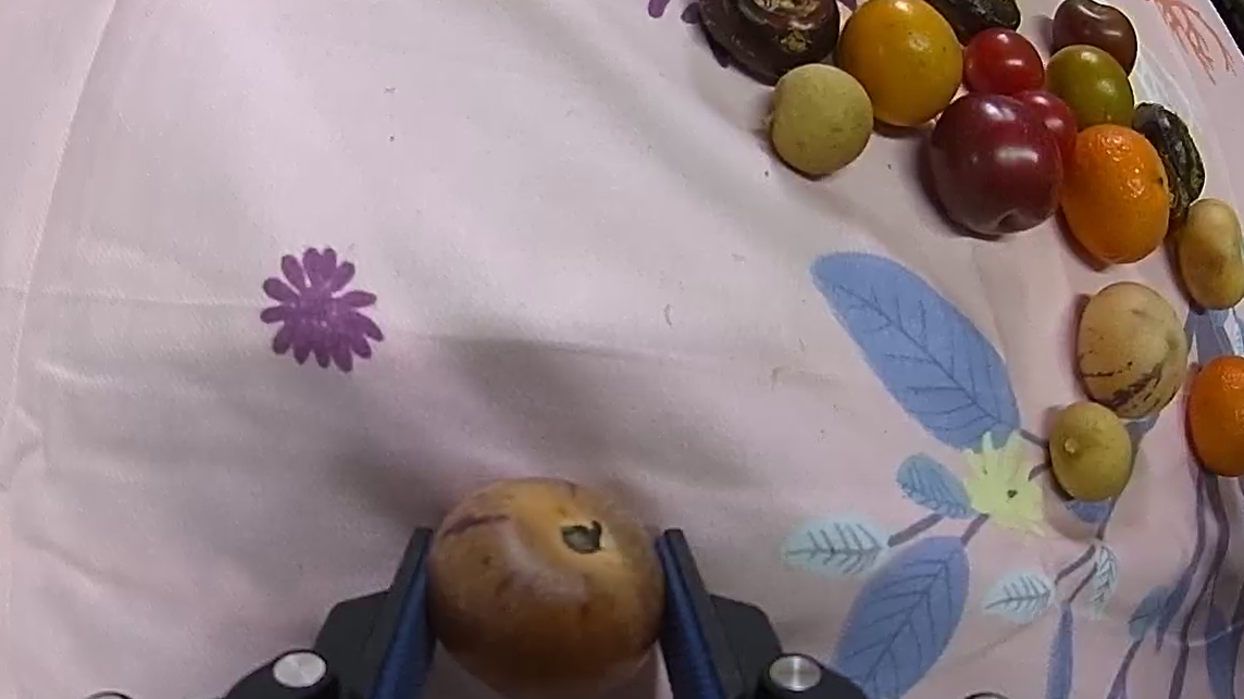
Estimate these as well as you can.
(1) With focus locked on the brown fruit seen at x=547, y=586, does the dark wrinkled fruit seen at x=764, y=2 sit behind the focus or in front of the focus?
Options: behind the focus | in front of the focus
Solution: behind the focus
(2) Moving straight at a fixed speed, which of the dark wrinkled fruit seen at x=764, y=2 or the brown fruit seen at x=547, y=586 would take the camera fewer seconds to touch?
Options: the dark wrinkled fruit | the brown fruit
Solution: the brown fruit
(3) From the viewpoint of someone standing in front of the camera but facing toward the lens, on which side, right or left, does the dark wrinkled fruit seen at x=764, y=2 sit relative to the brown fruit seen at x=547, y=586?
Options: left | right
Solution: left
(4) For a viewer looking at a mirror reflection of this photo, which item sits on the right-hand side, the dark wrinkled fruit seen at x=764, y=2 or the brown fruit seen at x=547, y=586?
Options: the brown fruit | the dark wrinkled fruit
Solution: the brown fruit
